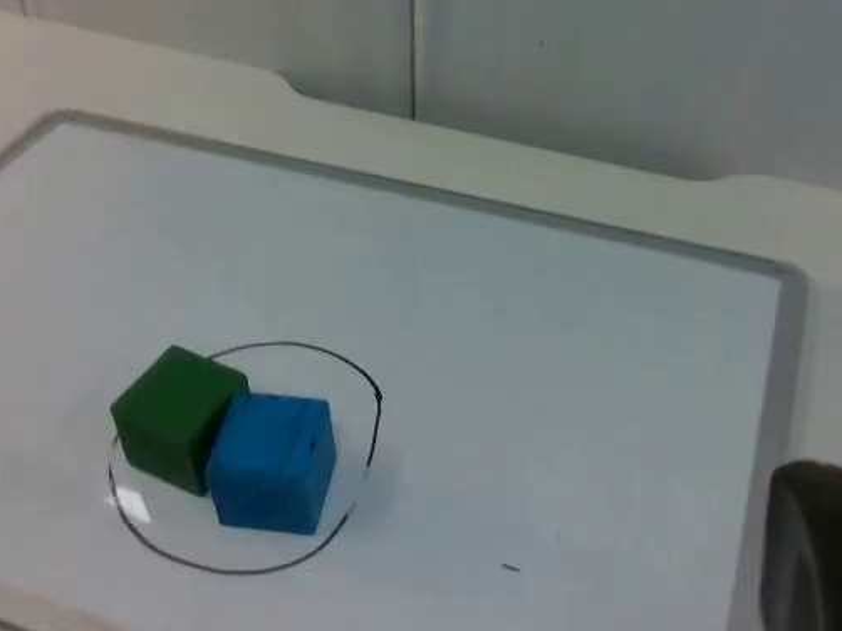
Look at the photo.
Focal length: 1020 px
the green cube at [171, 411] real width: 52 millimetres
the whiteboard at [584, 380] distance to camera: 598 millimetres
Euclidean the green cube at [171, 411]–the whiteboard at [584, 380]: 234 millimetres
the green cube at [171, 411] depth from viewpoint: 509 millimetres
